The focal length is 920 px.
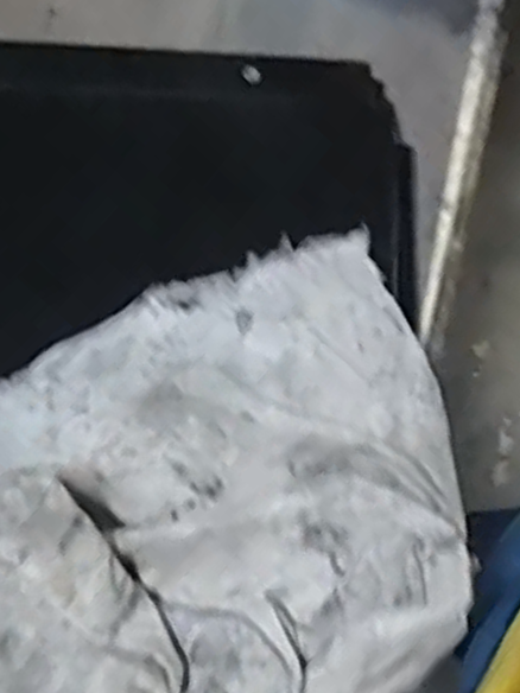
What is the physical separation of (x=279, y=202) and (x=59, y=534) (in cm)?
17.6

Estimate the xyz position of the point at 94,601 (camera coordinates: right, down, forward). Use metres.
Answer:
(-0.061, 0.094, 0.346)

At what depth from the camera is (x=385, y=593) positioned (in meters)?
0.36

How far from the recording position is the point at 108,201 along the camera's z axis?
0.42 metres

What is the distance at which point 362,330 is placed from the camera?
0.40 meters

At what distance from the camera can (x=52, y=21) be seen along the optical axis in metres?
0.53

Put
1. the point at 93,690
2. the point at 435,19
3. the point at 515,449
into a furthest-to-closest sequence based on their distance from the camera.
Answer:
the point at 515,449
the point at 435,19
the point at 93,690

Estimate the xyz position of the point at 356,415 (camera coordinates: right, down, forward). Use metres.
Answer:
(0.041, 0.029, 0.385)

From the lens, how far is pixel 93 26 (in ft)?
1.76

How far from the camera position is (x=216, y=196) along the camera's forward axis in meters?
0.42

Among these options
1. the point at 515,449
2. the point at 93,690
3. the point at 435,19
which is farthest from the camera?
the point at 515,449

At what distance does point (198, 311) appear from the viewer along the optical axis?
0.40 m

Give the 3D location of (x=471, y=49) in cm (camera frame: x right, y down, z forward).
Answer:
(12.6, -17.7, 54.4)

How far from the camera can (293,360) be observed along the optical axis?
0.39 metres

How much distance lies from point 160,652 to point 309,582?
2.55 inches

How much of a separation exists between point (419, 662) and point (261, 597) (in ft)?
0.21

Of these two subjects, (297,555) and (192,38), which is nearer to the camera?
(297,555)

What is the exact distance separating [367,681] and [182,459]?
0.372ft

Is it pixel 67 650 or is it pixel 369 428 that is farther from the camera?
pixel 369 428

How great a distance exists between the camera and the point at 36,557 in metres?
0.33

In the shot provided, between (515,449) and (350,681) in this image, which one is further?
(515,449)

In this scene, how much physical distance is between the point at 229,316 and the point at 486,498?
0.95 metres

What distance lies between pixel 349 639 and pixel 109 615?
9.0 centimetres
